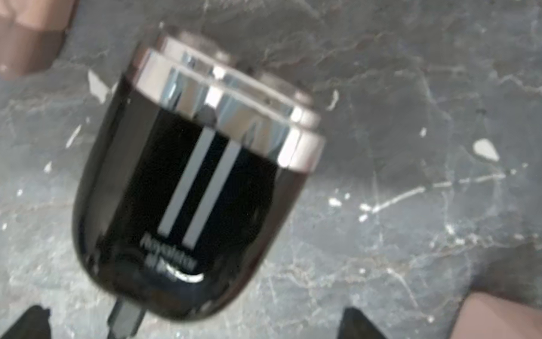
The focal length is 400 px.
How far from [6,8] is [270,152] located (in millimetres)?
72

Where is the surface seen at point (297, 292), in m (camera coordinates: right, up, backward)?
(0.007, -0.038, -0.151)

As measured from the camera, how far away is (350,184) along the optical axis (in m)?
0.142

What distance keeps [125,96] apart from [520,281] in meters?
0.148

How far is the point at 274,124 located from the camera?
9.9cm

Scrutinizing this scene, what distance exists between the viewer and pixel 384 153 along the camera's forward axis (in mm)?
140

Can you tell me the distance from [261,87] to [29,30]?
0.059 meters

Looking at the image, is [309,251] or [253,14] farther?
[309,251]

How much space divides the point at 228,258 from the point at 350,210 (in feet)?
0.175

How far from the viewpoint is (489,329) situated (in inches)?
5.95

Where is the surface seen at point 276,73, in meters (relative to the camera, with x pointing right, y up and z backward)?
(0.001, 0.028, -0.125)

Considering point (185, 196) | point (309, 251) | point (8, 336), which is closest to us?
point (8, 336)

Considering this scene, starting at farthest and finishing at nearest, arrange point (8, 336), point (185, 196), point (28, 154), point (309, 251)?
point (309, 251)
point (28, 154)
point (185, 196)
point (8, 336)

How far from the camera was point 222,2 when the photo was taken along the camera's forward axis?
0.115m

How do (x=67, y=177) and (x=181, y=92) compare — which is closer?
(x=181, y=92)

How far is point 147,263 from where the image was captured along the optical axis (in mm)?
104

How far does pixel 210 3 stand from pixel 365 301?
4.30 inches

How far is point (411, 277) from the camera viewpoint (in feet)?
0.515

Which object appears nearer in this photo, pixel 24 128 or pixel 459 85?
pixel 24 128

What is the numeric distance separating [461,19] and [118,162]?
110mm

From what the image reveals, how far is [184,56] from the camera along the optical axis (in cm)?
9.1

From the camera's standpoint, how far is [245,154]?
0.099m

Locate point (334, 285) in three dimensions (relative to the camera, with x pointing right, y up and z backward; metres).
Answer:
(0.020, -0.036, -0.153)
